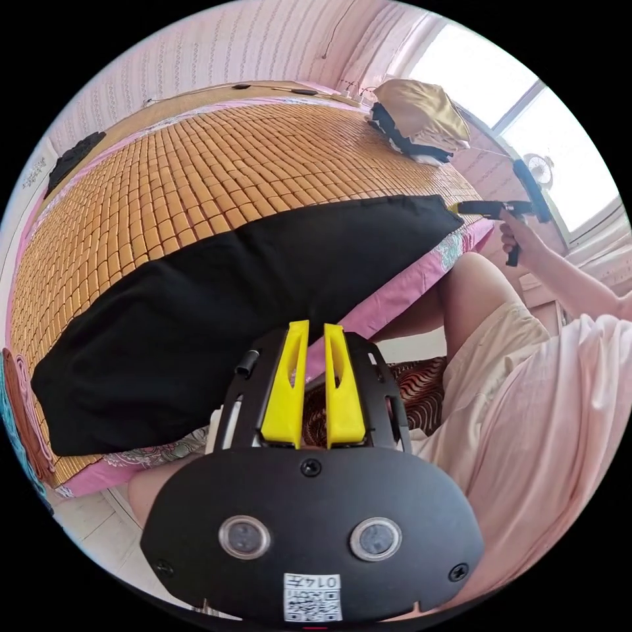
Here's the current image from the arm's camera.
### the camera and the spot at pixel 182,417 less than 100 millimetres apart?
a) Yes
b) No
b) No

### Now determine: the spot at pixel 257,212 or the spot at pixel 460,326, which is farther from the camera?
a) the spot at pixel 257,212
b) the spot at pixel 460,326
b) the spot at pixel 460,326

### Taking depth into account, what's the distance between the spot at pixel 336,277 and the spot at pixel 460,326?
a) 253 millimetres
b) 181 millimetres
a) 253 millimetres

